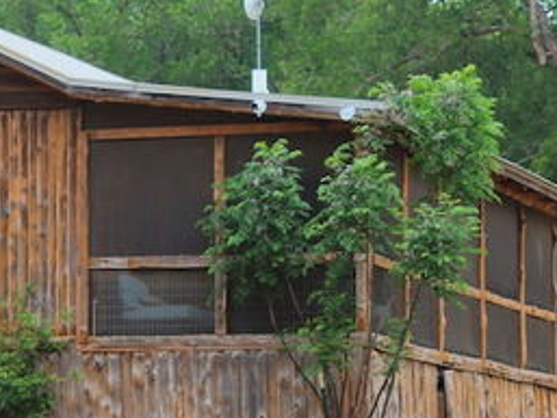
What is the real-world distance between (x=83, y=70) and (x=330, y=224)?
5.51 meters

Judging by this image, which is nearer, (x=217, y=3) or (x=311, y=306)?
(x=311, y=306)

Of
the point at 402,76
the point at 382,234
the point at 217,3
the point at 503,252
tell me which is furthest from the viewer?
the point at 217,3

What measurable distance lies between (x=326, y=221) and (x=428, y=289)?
256cm

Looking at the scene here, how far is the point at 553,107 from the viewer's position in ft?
134

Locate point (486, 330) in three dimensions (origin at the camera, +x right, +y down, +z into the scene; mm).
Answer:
(2534, 1485, 25949)

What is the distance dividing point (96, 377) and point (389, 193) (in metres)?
3.91

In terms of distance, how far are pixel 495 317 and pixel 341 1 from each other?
55.2 ft

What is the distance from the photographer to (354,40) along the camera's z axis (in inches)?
1664

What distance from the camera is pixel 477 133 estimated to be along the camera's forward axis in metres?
22.3

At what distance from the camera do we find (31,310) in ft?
74.6

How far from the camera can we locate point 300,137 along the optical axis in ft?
73.5

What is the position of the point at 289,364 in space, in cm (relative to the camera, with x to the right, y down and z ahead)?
(11, 164, 2213)

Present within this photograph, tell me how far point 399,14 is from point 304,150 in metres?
19.7

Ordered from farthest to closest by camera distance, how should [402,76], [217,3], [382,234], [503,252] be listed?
[217,3], [402,76], [503,252], [382,234]

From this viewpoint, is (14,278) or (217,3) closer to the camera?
(14,278)

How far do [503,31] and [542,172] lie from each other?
9.53 ft

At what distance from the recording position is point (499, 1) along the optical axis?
42.2 m

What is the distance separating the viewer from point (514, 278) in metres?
27.0

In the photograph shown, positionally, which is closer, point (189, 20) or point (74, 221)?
point (74, 221)

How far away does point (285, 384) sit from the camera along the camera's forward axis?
2216 centimetres

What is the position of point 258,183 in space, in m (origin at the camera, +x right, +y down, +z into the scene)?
(-0.20, -0.27, 21.53)

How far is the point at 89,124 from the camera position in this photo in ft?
75.1
